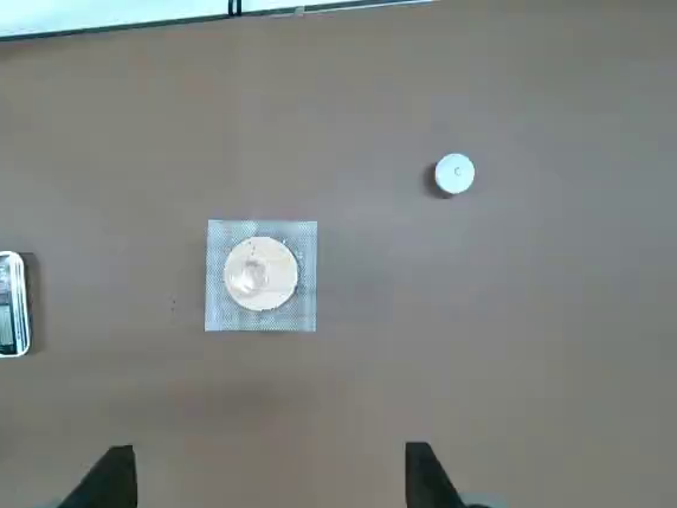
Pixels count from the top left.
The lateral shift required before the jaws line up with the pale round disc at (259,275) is 1.5 inches left.
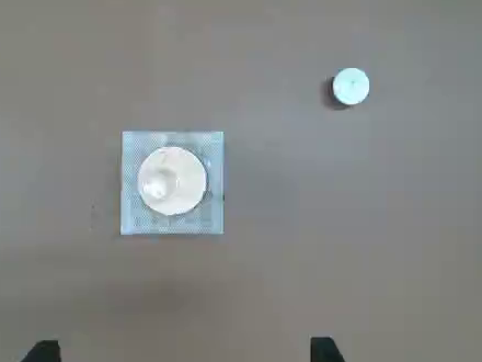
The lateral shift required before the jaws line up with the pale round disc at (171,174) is 1.7 inches left.
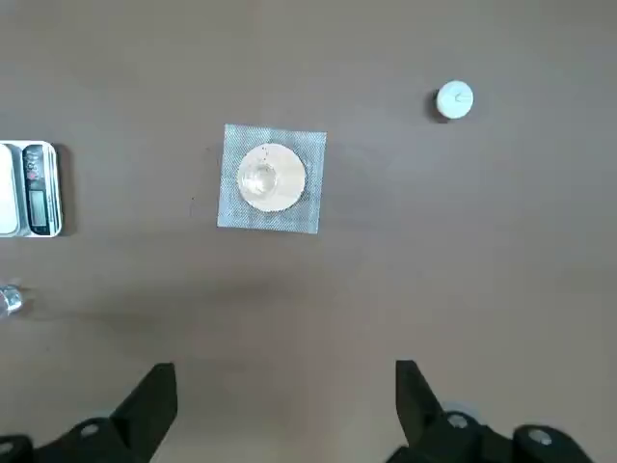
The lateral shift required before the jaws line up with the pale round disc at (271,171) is 1.5 inches left.
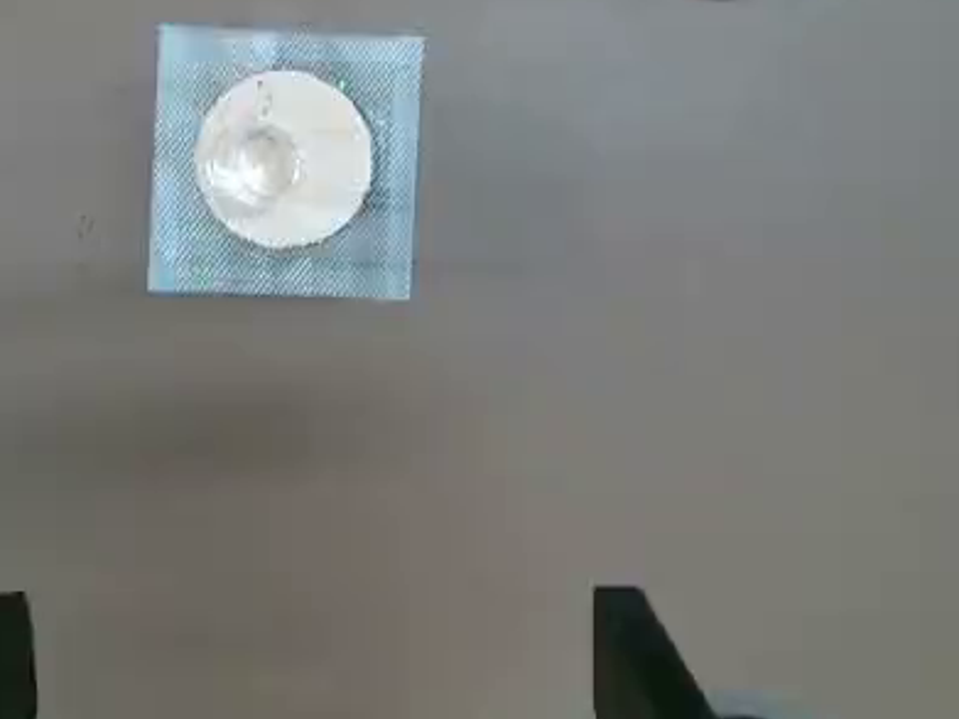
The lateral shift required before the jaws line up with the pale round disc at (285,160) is 1.3 inches left.
